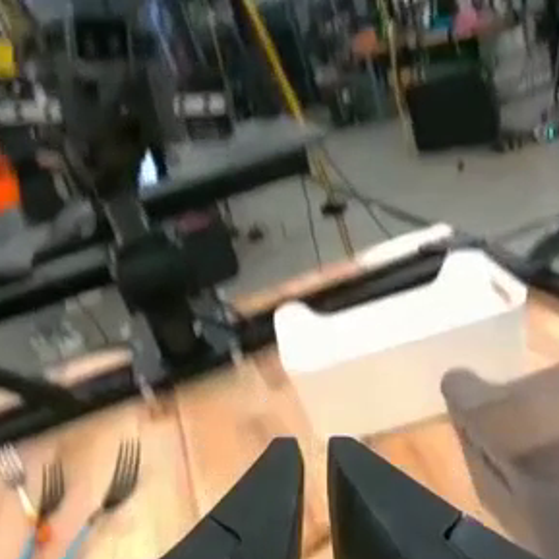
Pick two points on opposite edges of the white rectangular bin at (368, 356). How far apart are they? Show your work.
Physical span ≈ 17.7 cm
Edges: (293, 381), (522, 309)
Span in the image = √((522 − 293)² + (381 − 309)²) = 240 px
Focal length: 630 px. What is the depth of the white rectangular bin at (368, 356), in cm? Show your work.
Depth = focal length × physical span / span in the image = 630 × 17.7 / 240 = 46.5 cm
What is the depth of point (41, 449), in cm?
66.5
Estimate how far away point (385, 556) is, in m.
0.08
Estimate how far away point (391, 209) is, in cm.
388.6
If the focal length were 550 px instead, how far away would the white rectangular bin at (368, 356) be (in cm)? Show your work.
Depth = focal length × physical span / span in the image = 550 × 17.7 / 240 = 40.6 cm
